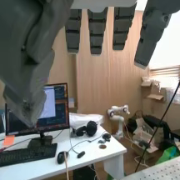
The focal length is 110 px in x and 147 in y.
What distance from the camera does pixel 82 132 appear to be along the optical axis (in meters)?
1.088

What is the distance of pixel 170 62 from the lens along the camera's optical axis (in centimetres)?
274.2

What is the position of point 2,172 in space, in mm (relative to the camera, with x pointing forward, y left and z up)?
(717, 547, -393)

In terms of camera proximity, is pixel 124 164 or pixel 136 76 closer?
pixel 124 164

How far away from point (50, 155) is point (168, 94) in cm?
268.8

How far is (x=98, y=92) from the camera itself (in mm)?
2764

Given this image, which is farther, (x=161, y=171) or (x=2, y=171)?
(x=2, y=171)

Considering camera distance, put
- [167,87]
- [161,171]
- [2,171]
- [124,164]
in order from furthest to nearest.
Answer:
[167,87] > [124,164] > [2,171] > [161,171]

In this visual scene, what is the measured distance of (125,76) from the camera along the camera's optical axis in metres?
3.026

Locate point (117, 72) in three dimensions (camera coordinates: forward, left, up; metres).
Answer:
(2.936, -0.696, 0.332)

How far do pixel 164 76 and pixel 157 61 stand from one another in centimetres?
40.3

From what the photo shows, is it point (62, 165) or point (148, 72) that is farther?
point (148, 72)

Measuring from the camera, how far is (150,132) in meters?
2.261

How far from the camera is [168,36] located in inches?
110.17

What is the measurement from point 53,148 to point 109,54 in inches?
92.60

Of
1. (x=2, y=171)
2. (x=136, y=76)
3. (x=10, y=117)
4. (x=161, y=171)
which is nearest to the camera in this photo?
(x=161, y=171)

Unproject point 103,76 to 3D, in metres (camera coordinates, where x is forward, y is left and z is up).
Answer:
(2.808, -0.337, 0.255)

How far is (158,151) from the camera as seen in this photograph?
7.619ft

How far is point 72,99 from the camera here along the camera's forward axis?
2641mm

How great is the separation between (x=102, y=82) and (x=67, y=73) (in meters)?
0.856

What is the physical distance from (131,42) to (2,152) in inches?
124.34

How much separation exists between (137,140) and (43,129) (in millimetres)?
1860

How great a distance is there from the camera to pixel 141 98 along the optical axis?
10.532 ft
